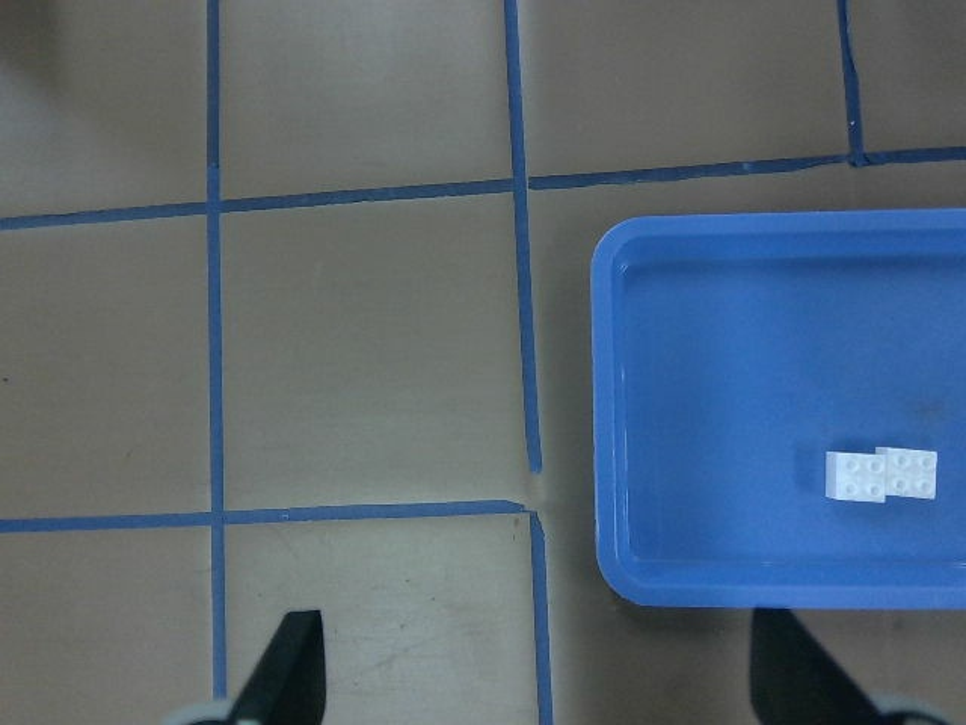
### how far is the tray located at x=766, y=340 in front of gripper along the direction its pointing
(A) 19.5 centimeters
(B) 10.9 centimeters
(C) 34.8 centimeters
(D) 62.2 centimeters
C

### How much should the claw move across and up or down to aim at the tray?
(A) 18.9 centimeters to the right / 3.9 centimeters up
(B) 18.9 centimeters to the left / 3.9 centimeters up
(C) 18.9 centimeters to the right / 3.9 centimeters down
(D) 18.9 centimeters to the left / 3.9 centimeters down
A

### How far ahead of the fingertips is the block located at x=853, y=475, measured along the gripper's pointing direction?
(A) 205.8 centimeters
(B) 57.9 centimeters
(C) 109.2 centimeters
(D) 30.7 centimeters
D

